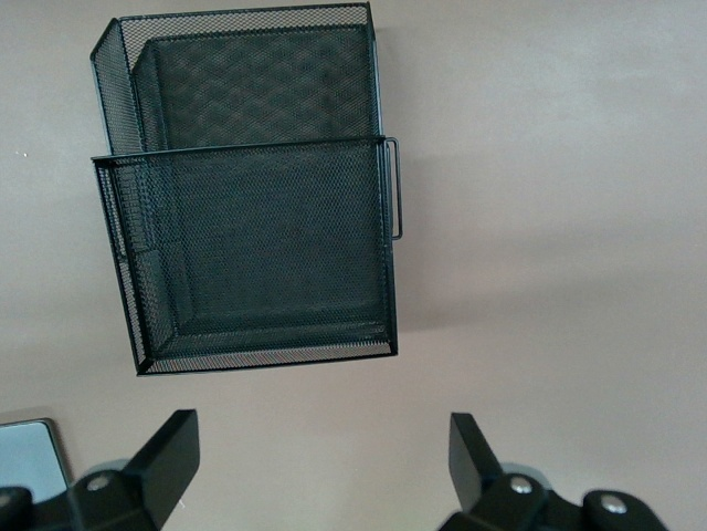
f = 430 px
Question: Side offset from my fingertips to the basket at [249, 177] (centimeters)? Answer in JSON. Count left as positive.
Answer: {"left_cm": 11}

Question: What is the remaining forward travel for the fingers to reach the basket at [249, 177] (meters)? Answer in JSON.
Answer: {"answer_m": 0.35}

